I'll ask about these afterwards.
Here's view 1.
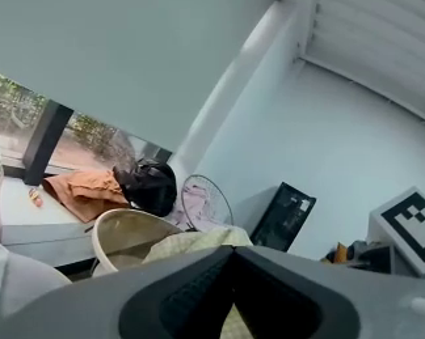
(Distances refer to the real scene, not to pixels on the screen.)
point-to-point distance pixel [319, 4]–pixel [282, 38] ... 0.73 meters
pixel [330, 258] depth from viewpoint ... 1.99 meters
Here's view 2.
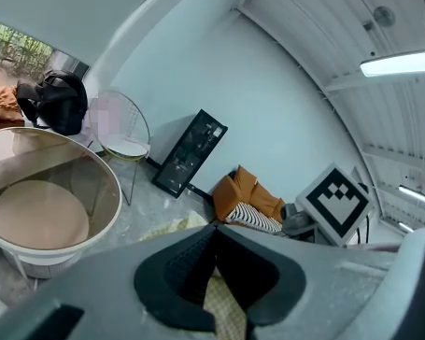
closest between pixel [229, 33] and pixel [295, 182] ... pixel [229, 33]
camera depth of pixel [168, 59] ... 1.23 meters
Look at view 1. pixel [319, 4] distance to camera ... 1.54 meters
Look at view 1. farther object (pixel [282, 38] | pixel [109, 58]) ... pixel [282, 38]
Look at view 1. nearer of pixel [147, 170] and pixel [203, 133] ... pixel [147, 170]
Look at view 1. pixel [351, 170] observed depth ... 2.05 meters
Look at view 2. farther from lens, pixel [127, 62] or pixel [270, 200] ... pixel [270, 200]
